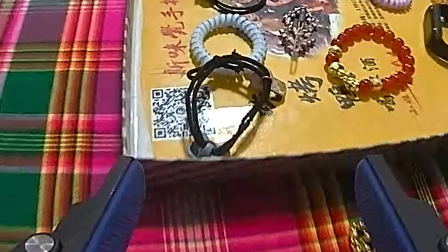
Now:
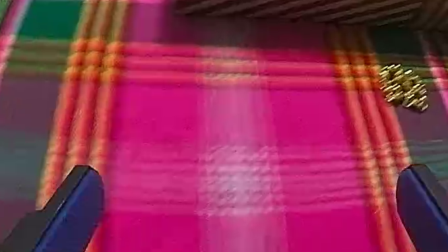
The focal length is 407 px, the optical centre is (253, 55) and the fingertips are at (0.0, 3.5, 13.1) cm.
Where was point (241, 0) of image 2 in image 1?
[200, 176]
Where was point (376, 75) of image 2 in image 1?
[345, 233]
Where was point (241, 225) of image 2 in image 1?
out of view
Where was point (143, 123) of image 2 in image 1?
out of view
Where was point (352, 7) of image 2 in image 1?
[318, 167]
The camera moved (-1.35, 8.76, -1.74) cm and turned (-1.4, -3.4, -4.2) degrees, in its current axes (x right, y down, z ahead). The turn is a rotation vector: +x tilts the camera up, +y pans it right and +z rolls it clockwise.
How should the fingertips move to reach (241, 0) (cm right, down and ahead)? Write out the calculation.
Match in image 1: (200, 176)
Lens distortion: small
Without the rotation = (200, 176) rotated by (1.4, 3.4, 4.2) degrees = (216, 161)
Shift in y = 161 - 0 = 161 px
Pixels from centre = 161 - 55 = 106 px
Depth = (focal length * move down - pixels from centre * move ahead) / shift = (407 * 8.76 - 106 * (-1.74)) / 161 = (3565.32 - (-184.44)) / 161 = 3749.76 / 161 = 23.3 cm
Right of the camera = (x - centre x) * depth / focal length = (241 - 253) * 23.3 / 407 = -0.7 cm
Down from the camera = (y - centre y) * depth / focal length = (0 - 55) * 23.3 / 407 = -3.1 cm
From the fingertips = (right, down, depth) - fingertips = (-0.7, -3.1, 23.3) - (0.0, 3.5, 13.1) = (-0.7, -6.6, 10.2) cm
Is that point where the fingertips would close? no
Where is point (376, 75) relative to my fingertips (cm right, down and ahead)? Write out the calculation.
Match in image 1: (345, 233)
Lens distortion: too large to triangulate
Depth ~ 22.5 cm
Right of the camera ~ 7.1 cm
Down from the camera ~ 1.1 cm
From the fingertips = (right, down, depth) - fingertips = (7.1, 1.1, 22.5) - (0.0, 3.5, 13.1) = (7.1, -2.4, 9.4) cm
Is that point where the fingertips would close? no
